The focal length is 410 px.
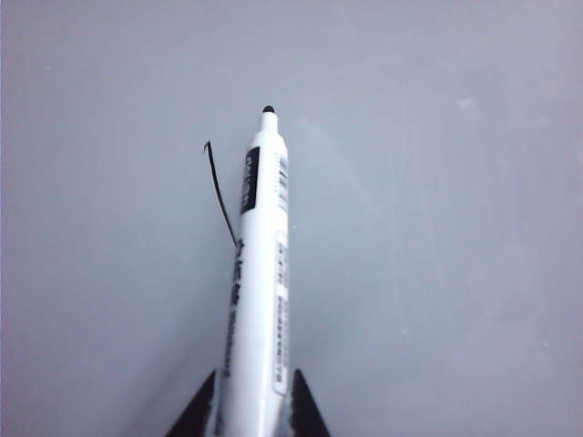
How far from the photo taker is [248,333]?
0.091m

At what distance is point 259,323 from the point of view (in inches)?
3.66

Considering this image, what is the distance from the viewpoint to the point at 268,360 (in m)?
0.089

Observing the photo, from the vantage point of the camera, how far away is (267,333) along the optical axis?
0.092 m

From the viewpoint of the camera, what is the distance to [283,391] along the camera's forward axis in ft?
0.283

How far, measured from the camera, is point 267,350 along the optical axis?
0.090 meters

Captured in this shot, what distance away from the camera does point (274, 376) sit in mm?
88

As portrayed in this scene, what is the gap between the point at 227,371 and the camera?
0.292 feet
